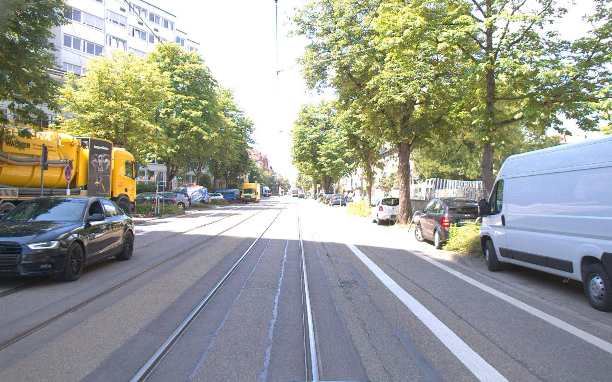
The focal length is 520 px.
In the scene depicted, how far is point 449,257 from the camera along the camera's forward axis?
1403 centimetres

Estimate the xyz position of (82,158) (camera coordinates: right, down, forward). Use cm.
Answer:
(-996, -137, 2332)

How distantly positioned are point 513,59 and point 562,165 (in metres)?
5.31

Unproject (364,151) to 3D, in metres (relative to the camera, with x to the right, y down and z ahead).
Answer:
(4.14, -2.68, 36.57)

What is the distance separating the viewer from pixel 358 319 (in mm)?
6426

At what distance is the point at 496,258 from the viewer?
11.4m

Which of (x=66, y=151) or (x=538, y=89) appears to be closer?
(x=538, y=89)

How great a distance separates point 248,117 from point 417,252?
58861mm

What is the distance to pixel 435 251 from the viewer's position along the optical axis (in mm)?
15734

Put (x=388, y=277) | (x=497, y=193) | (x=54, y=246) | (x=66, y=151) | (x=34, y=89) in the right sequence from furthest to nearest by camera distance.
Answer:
(x=66, y=151) > (x=34, y=89) > (x=497, y=193) > (x=388, y=277) > (x=54, y=246)

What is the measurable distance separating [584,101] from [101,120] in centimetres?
2911

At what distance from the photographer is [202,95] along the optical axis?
4805 centimetres

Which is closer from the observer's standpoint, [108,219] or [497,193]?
[108,219]

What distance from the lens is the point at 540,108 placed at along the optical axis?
12.3m

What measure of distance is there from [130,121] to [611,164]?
97.3 ft

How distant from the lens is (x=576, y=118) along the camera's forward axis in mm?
13594

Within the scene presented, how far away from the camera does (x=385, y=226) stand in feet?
90.3

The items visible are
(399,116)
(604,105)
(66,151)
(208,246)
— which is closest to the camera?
(604,105)

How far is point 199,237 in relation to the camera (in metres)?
18.3

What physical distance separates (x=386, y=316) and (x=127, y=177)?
22330 mm

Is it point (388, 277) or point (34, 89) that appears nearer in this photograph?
point (388, 277)

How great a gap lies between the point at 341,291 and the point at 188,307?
253 centimetres

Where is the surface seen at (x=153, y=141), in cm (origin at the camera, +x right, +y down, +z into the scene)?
(-1062, -329, 3640)
